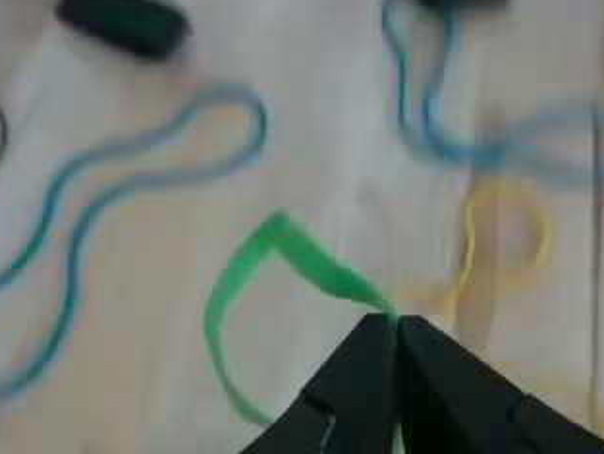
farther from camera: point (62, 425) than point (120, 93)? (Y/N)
N.
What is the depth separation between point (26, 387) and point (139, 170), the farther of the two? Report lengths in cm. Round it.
3
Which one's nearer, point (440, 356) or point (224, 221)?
point (440, 356)
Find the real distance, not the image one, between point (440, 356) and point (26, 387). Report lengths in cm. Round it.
15
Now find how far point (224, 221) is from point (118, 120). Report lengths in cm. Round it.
6
